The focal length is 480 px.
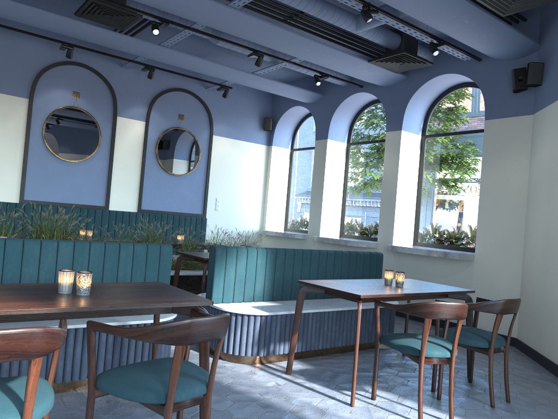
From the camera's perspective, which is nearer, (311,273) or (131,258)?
(131,258)

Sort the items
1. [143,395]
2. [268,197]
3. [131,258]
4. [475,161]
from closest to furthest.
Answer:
1. [143,395]
2. [131,258]
3. [475,161]
4. [268,197]

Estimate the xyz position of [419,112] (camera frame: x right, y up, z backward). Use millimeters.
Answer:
(2114, 1460, -7253)

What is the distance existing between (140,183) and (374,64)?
4.23m

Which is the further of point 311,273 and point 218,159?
point 218,159

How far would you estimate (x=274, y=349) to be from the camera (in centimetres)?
410

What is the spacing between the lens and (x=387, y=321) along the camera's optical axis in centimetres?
497

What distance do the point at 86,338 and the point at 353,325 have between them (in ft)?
8.21

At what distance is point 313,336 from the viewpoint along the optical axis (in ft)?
14.3

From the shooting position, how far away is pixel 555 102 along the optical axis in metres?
5.00

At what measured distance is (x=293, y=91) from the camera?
822 cm

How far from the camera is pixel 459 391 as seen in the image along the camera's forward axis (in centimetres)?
380

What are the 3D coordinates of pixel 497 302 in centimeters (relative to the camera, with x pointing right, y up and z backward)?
(158, -67, -349)

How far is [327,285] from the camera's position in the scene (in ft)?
12.1

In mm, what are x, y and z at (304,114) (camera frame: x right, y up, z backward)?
(513, 1884, -9576)

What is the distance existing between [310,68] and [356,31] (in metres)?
1.32

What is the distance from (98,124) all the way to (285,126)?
3634 mm

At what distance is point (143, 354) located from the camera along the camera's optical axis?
11.1 feet

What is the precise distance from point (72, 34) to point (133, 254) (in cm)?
391

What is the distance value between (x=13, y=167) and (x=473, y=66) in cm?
652

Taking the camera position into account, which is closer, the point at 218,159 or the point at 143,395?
the point at 143,395

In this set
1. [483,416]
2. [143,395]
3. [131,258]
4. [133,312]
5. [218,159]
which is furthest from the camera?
[218,159]

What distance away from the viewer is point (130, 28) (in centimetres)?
725
